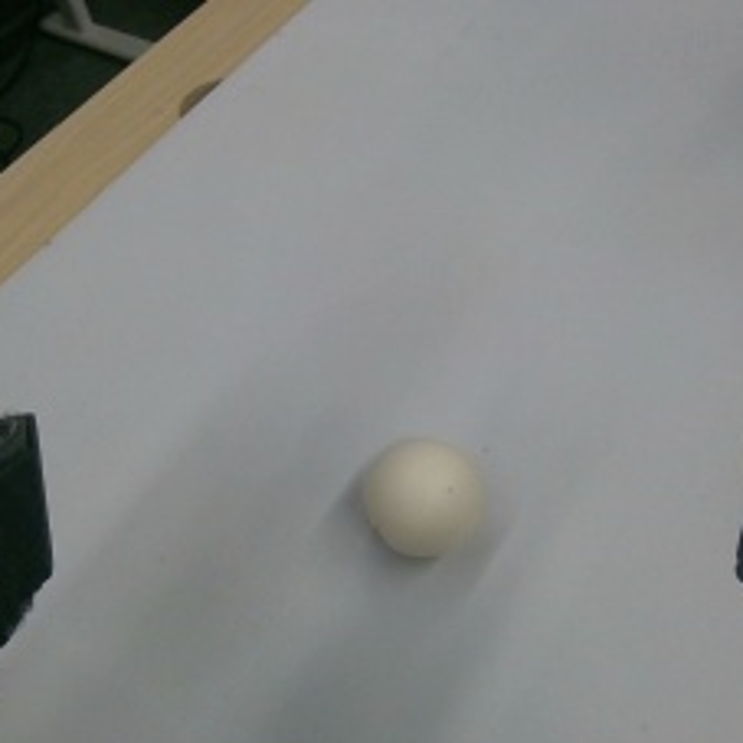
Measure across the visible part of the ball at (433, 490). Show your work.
True size ≈ 4.0 cm
Edge pixels: (382, 542), (467, 456)
Apparent size = √((467 − 382)² + (542 − 456)²) = 121 px
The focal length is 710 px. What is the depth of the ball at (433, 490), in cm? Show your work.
Distance = focal length × true size / apparent size = 710 × 4.0 / 121 = 23.5 cm
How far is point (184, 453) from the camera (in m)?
0.29
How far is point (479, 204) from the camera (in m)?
0.34
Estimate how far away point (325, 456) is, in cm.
28.2
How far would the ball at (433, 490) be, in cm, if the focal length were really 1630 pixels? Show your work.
Distance = focal length × true size / apparent size = 1630 × 4.0 / 121 = 53.9 cm
